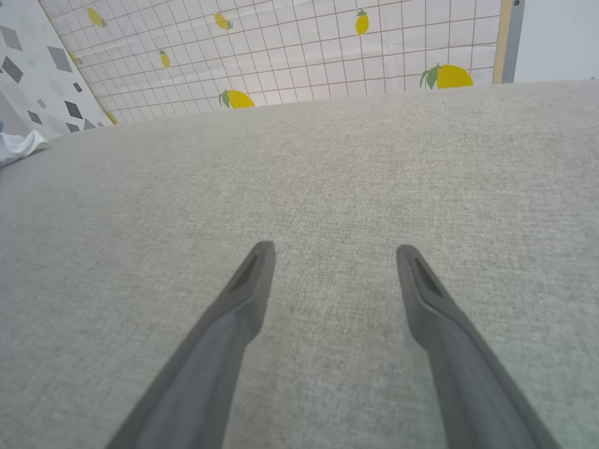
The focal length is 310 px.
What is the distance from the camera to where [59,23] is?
37.40 inches

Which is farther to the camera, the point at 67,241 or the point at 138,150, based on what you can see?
the point at 138,150

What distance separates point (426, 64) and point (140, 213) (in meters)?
0.71

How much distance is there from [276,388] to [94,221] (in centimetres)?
18.0

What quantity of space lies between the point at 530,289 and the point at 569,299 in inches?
0.44

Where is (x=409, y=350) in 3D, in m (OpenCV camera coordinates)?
(0.036, 0.041, 0.098)

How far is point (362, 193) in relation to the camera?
0.533 ft

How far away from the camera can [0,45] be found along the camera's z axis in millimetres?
1088

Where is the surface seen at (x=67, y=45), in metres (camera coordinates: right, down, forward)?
(-0.734, -0.566, 1.001)

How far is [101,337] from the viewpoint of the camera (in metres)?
0.14

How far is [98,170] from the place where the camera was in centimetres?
29.1

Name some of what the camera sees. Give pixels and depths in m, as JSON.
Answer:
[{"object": "diamond panel", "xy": [17, 62], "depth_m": 1.117}, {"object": "gridded lemon panel", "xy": [323, 44], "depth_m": 0.737}]

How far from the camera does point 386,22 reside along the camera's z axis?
2.158ft

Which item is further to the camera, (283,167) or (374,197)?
(283,167)

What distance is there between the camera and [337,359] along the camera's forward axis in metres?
0.10

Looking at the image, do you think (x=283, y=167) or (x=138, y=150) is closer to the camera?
(x=283, y=167)

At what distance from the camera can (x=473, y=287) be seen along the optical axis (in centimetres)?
10.4

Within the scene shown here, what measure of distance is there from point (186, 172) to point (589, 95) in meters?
0.29
